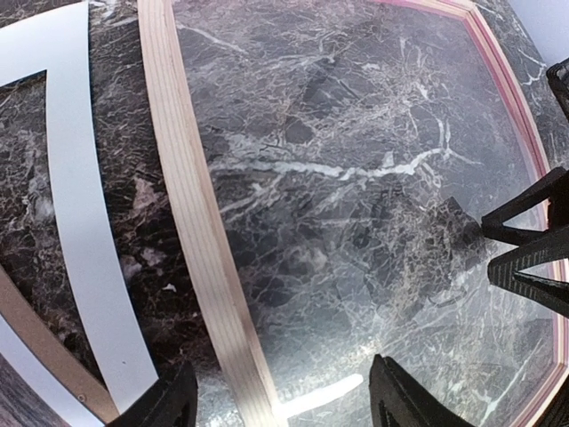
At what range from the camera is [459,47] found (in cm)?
22.8

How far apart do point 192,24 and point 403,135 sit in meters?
0.15

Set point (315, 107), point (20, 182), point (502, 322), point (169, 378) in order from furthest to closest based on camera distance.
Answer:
point (502, 322) → point (315, 107) → point (20, 182) → point (169, 378)

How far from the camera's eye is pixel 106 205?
12.6 cm

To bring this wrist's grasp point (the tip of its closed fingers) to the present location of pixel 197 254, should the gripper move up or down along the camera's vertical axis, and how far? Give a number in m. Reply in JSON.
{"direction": "up", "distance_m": 0.038}

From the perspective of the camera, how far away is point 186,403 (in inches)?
3.22

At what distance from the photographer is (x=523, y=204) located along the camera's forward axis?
0.550 feet

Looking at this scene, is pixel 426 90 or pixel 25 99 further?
pixel 426 90

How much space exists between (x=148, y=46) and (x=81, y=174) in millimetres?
77

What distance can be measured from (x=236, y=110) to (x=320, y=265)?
0.295 ft

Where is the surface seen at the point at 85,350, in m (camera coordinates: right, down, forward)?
(-0.088, 0.062, 0.113)

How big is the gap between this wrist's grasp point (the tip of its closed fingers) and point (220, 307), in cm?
4.1

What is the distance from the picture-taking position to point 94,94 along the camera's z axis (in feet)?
0.43

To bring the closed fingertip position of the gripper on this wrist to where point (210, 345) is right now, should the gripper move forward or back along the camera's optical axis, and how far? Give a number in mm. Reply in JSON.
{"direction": "forward", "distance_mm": 38}

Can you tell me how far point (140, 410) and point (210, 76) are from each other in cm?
15.2

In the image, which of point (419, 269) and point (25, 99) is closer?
point (25, 99)

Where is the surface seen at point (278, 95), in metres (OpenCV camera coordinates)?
(0.001, -0.065, 0.160)

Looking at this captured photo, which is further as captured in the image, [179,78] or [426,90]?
[426,90]

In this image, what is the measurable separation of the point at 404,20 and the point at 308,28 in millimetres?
104

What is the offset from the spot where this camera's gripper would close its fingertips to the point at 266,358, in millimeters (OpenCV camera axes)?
(-7, 15, 44)

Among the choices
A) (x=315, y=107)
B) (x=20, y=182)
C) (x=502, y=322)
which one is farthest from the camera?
(x=502, y=322)

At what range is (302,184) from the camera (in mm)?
155

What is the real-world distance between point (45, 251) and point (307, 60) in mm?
176

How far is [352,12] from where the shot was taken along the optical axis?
0.19 meters

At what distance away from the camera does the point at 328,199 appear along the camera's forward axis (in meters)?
0.16

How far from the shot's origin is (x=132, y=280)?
0.12 m

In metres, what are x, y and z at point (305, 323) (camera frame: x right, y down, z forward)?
(0.014, 0.054, 0.145)
